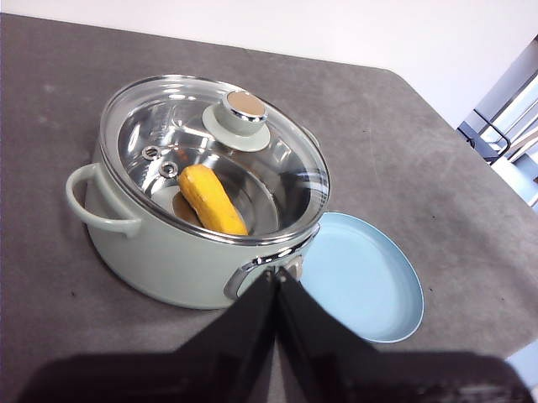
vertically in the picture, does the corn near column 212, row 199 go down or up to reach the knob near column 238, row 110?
up
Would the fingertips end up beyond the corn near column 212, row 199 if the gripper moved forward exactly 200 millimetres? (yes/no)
No
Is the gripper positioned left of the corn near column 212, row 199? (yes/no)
No
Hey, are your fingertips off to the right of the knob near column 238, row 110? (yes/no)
Yes
